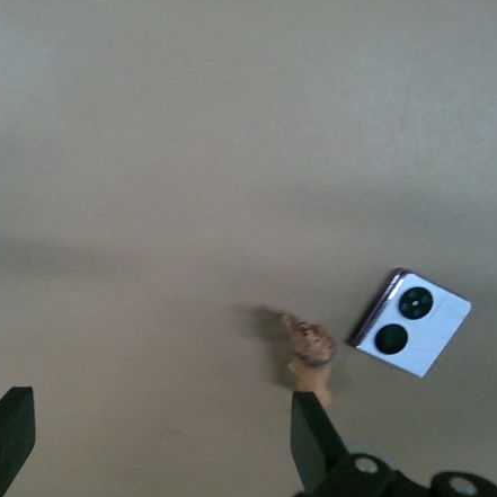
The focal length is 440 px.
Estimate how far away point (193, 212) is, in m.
0.381
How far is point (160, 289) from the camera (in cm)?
40.0
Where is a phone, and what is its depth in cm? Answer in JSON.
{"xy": [411, 322], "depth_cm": 40.3}
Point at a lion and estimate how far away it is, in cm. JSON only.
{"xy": [312, 348], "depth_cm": 34.8}
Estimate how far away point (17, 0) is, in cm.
33.6
